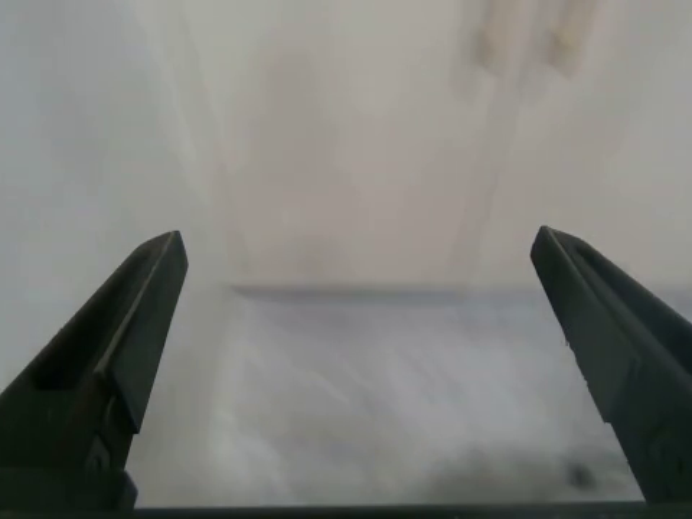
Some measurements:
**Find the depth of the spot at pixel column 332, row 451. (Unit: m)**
0.81m.

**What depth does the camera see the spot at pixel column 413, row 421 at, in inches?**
33in.

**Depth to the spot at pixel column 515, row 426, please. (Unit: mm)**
839mm.

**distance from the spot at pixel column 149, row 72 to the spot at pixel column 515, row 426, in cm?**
79cm.

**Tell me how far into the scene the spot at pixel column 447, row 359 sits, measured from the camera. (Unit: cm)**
92cm.

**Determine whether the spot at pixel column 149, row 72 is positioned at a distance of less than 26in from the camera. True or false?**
True.

